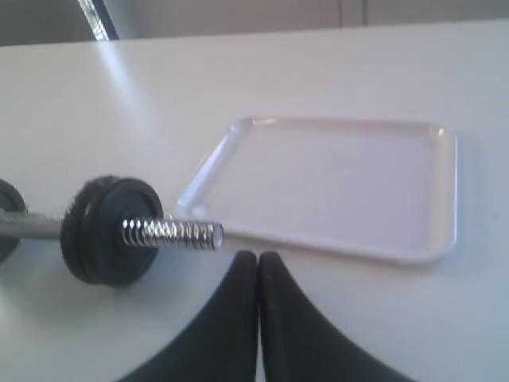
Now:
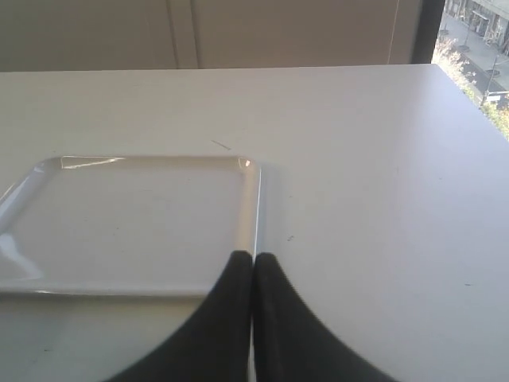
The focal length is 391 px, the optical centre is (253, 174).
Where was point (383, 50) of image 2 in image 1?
out of view
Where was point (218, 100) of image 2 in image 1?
[398, 61]
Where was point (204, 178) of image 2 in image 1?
[391, 145]
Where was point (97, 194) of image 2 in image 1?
[287, 154]
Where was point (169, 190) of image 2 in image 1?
[354, 155]
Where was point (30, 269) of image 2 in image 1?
[240, 216]
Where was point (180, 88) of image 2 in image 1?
[354, 48]
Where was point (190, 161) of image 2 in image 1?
[373, 126]
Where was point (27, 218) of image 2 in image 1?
[231, 171]
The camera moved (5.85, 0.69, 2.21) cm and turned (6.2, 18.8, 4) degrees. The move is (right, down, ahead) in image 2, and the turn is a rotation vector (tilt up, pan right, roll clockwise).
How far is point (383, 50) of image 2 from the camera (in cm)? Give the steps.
Same point in image 1: out of view, so can't triangulate
Estimated depth: about 99.7 cm
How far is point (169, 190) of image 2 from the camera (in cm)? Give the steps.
Same point in image 1: (354, 155)
Lens distortion: small
Corrected for the turn = (354, 155) rotated by (-6.2, -18.8, -4) degrees = (223, 195)
Shift in x = 223 - 169 = 54 px
Pixels from centre = 223 - 253 = -30 px
Depth = (focal length * move right - pixels from centre * move ahead) / shift = (391 * 5.85 - (-30) * 2.21) / 54 = (2287.35 - (-66.3)) / 54 = 2353.65 / 54 = 43.6 cm
